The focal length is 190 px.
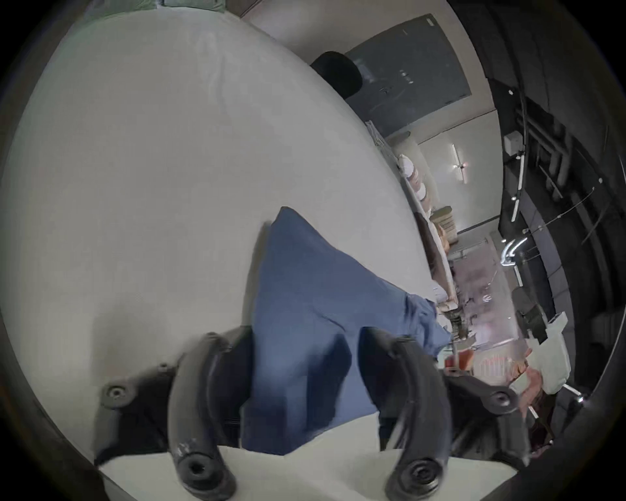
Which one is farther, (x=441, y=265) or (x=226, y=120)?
(x=441, y=265)

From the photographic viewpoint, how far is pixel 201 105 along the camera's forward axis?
11.6 cm

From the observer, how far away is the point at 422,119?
81.90 inches

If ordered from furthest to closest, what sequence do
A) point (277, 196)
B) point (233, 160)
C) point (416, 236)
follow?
point (416, 236), point (277, 196), point (233, 160)

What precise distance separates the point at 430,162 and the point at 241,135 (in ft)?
12.16

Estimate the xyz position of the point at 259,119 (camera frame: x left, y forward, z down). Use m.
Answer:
(0.062, 0.174, -0.150)

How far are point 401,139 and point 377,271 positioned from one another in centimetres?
298.7

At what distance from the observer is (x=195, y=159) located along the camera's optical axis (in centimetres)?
10.3

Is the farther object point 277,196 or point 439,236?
point 439,236

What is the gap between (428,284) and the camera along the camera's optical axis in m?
0.65

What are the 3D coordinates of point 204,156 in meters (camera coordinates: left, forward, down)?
(0.080, 0.109, -0.068)

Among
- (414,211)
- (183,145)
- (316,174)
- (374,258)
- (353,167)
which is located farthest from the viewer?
(414,211)

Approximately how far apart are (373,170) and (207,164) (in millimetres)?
515

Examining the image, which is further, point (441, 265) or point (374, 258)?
point (441, 265)

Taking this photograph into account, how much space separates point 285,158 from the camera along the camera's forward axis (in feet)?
0.61

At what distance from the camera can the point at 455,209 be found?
3.66 meters

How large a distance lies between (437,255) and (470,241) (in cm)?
492.9

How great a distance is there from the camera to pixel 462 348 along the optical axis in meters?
2.18

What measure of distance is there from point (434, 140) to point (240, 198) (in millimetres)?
3520

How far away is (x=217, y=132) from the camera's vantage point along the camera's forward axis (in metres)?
0.12

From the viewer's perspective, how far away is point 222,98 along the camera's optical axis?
13.9 cm

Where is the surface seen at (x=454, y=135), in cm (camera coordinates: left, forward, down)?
(-240.6, 214.0, -194.6)

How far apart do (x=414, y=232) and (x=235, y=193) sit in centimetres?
80.2
